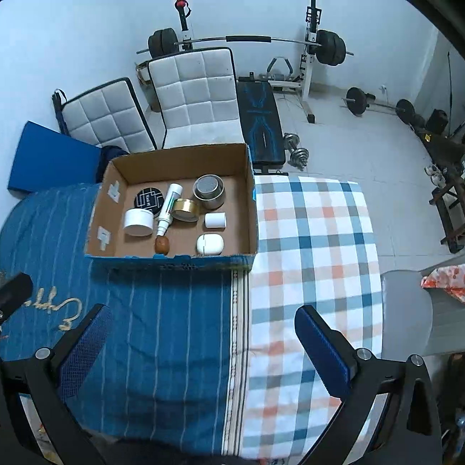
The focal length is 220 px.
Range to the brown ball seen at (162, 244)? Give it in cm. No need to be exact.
46 centimetres

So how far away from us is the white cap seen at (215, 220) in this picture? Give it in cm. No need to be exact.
46 centimetres

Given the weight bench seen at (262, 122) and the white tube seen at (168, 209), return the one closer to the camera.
the white tube

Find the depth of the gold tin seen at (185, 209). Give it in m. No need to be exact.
0.45 metres

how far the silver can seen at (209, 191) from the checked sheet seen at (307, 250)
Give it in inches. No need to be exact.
10 inches

